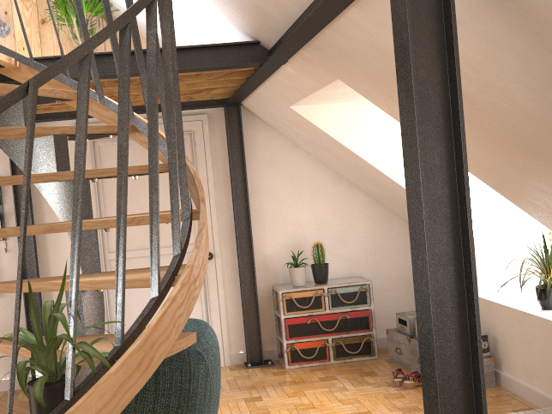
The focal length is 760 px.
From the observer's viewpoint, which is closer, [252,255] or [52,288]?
[52,288]

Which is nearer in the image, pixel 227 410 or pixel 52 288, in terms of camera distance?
pixel 52 288

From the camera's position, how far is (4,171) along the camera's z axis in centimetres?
656

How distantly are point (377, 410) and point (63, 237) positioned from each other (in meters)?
3.13

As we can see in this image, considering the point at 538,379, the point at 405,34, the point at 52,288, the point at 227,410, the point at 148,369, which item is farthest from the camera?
the point at 227,410

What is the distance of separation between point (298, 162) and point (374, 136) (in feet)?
4.29

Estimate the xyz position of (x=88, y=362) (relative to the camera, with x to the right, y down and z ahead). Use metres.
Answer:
(-0.62, 0.51, 2.46)

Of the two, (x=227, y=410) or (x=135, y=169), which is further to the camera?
(x=227, y=410)

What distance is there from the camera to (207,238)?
10.4 feet

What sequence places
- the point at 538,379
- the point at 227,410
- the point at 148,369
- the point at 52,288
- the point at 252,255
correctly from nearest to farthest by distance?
the point at 148,369 → the point at 52,288 → the point at 538,379 → the point at 227,410 → the point at 252,255

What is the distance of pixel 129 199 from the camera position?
674 centimetres

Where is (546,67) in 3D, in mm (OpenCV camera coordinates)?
(916, -475, 2668)

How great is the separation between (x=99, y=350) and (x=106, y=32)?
3.74ft

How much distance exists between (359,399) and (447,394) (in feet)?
11.5

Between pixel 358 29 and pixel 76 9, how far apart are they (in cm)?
162

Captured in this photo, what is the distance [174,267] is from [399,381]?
3.43 metres

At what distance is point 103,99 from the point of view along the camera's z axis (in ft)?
13.3

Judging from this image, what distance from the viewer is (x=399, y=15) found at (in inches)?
86.1

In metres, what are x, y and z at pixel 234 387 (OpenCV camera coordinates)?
(-0.34, 1.47, 6.17)

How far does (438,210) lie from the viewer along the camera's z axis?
2.22m

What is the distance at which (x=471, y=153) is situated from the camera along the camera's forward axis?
4073 mm

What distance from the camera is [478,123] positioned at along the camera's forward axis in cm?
358

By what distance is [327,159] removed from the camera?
676 cm
